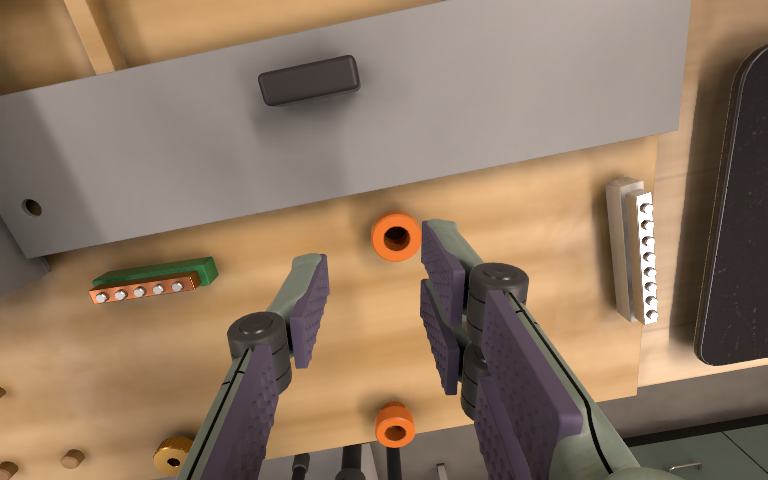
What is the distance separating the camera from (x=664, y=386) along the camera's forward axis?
1.416 metres

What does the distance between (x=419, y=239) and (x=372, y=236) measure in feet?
0.088

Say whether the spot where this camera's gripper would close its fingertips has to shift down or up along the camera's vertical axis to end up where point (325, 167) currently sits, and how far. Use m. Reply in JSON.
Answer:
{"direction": "up", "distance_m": 0.059}

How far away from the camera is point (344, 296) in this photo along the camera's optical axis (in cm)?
23.0

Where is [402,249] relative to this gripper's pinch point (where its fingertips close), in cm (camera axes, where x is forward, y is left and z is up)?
(7.0, -1.4, 1.4)

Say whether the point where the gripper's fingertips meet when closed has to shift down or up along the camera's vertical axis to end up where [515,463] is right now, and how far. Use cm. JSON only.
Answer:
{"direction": "down", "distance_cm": 2.6}

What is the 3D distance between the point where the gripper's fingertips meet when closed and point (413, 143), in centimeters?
9.1

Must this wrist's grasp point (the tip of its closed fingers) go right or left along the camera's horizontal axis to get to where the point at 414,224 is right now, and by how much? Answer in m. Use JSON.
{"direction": "right", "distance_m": 0.020}

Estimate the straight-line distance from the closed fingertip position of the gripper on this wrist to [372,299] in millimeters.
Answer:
105

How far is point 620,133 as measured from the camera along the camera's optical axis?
18.5cm

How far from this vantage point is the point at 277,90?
0.496 ft

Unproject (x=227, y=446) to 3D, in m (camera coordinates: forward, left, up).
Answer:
(0.060, 0.027, -0.036)

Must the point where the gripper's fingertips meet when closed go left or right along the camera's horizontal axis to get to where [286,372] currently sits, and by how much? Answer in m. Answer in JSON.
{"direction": "left", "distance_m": 0.024}

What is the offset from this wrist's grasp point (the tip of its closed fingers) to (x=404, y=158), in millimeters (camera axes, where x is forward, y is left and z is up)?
(57, -14, 63)

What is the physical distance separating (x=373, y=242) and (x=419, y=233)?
0.027 meters

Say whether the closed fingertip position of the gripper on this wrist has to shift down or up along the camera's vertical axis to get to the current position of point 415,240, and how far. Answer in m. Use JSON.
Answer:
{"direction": "up", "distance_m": 0.019}

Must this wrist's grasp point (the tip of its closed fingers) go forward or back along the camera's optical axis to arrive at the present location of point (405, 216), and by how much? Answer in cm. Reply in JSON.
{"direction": "forward", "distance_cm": 6.4}

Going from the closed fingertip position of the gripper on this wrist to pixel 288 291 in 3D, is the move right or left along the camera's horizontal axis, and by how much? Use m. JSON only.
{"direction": "left", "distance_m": 0.028}

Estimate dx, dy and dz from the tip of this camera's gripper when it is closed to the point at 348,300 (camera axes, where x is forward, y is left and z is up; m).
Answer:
(0.103, 0.021, -0.021)

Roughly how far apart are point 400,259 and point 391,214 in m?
0.027
